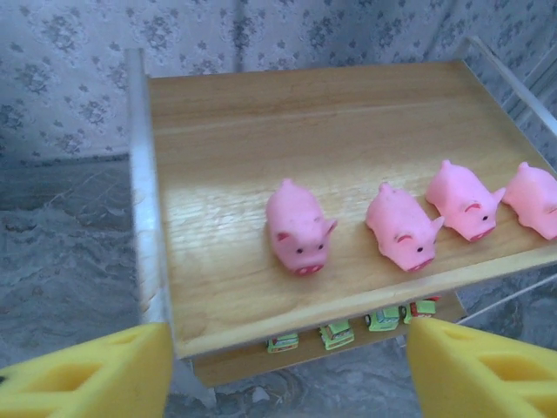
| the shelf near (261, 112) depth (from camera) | 24.7 cm |
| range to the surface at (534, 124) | 72.1 cm |
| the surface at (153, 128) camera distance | 22.6 cm |
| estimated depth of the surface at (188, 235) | 18.8 cm |
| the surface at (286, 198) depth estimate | 17.9 cm |
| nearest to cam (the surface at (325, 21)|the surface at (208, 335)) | the surface at (208, 335) |
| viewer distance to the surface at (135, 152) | 18.3 cm |
